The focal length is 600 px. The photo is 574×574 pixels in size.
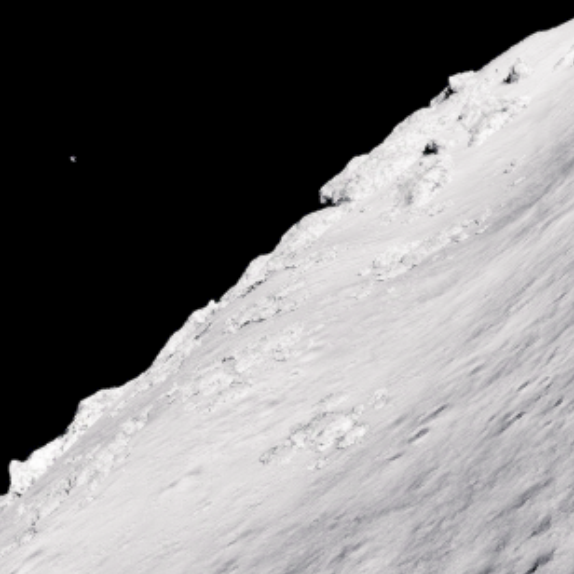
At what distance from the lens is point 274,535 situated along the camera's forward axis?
17.8 metres

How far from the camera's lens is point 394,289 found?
34.2 metres

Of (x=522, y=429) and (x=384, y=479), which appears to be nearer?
(x=522, y=429)

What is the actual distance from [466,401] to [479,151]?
53773 millimetres

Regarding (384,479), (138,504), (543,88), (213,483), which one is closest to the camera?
(384,479)

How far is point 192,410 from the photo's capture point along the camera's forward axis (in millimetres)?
33058

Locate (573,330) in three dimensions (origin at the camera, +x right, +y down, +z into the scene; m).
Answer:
(8.43, 1.29, 16.61)

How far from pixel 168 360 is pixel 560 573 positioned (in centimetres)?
4000

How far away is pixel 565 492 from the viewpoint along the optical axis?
1056 cm

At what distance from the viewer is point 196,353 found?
145 ft

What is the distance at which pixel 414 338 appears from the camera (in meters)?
26.4

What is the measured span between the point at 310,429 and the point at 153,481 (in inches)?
364

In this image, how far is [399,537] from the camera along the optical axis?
1343 cm

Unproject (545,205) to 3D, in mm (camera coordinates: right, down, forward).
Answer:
(14896, -4630, 32888)

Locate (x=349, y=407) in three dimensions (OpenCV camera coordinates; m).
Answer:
(2.59, 4.81, 23.45)

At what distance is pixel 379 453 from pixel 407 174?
57227 mm

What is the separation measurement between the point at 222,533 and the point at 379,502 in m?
6.98

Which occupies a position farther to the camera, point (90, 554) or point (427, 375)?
point (90, 554)

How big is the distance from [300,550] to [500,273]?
16.7 m

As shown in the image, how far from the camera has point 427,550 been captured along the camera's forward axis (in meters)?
12.2

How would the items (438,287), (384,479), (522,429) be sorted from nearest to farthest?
(522,429) → (384,479) → (438,287)

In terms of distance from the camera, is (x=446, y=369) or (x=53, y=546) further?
(x=53, y=546)

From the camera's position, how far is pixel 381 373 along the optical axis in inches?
979
